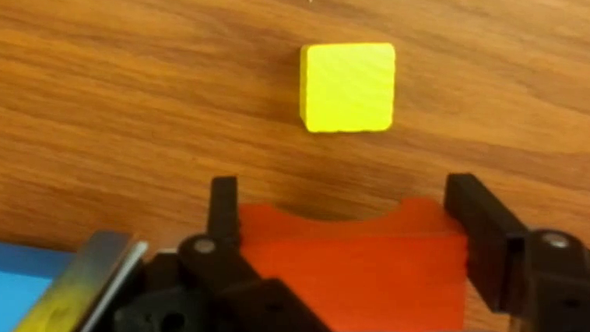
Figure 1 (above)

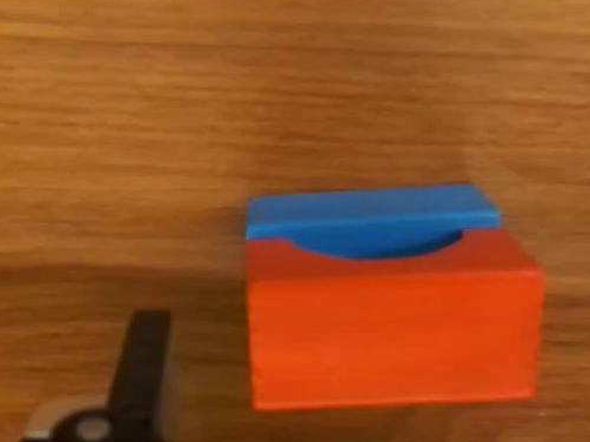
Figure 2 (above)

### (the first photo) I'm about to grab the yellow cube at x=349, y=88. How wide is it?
About 3.2 cm across.

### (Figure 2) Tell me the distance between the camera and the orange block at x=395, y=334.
It's 18.0 cm away.

